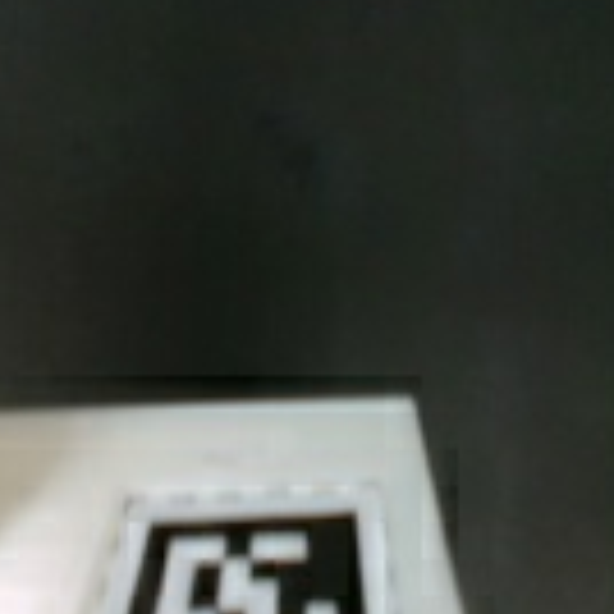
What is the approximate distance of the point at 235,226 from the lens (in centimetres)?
14.7

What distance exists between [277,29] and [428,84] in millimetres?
30

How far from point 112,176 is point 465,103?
70 millimetres

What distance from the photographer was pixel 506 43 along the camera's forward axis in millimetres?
141

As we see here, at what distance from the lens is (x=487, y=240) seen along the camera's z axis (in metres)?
0.147

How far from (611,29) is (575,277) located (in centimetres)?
2.8

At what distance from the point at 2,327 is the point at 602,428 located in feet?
0.415

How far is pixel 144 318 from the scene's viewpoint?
150 millimetres

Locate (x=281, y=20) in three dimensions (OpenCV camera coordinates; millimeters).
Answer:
(-5, -31, 140)

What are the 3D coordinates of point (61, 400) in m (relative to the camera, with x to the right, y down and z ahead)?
(-0.052, 0.011, 0.153)

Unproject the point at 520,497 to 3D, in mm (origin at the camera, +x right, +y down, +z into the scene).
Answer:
(46, 23, 156)

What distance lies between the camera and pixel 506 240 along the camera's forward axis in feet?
0.483

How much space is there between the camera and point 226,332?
5.92 inches

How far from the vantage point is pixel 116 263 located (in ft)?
0.486

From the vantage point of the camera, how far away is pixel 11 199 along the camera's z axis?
146 mm

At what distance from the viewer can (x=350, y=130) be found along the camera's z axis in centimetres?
14.4

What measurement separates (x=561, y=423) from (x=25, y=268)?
113mm
